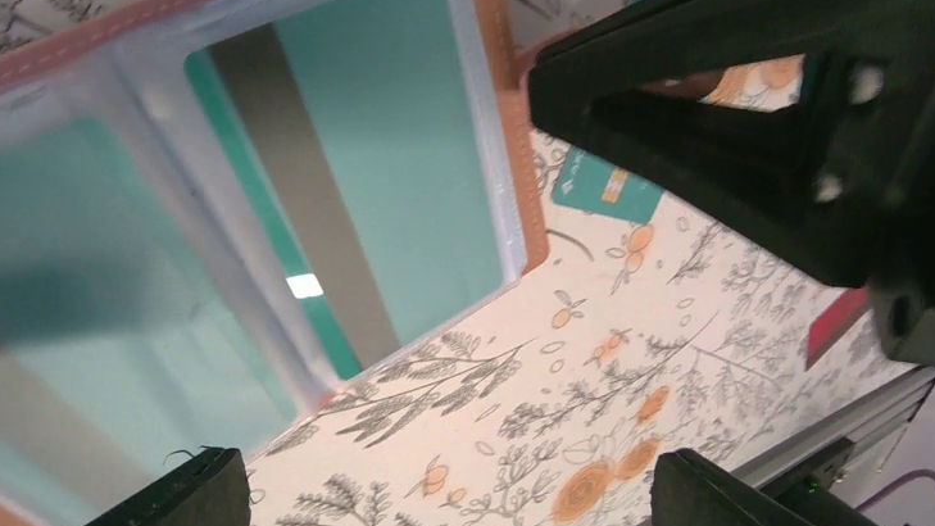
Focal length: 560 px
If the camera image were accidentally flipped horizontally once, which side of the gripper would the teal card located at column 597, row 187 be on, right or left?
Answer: left
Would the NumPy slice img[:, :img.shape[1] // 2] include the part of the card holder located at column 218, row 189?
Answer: yes
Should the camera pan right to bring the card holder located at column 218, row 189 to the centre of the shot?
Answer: no
